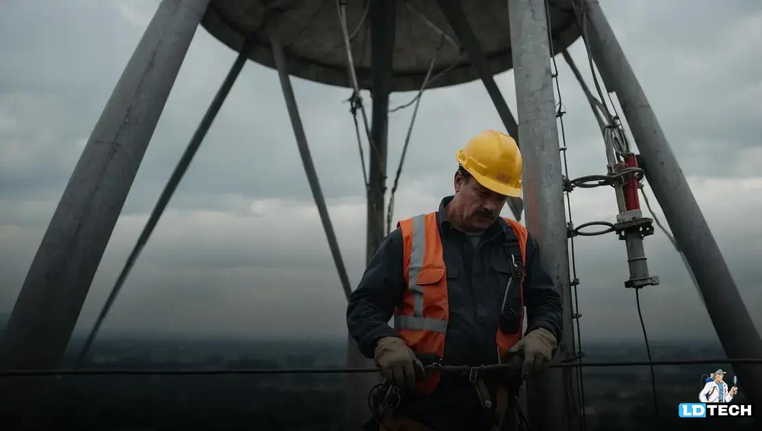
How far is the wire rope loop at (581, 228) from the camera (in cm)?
396.7
